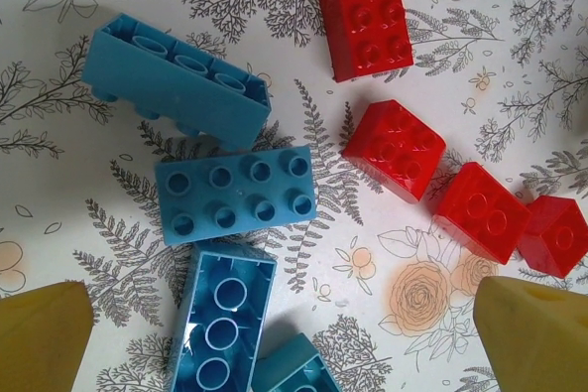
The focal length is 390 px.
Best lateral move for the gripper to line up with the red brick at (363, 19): right.
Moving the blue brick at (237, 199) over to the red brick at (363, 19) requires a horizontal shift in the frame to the right.
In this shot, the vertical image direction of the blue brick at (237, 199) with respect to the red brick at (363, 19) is down.
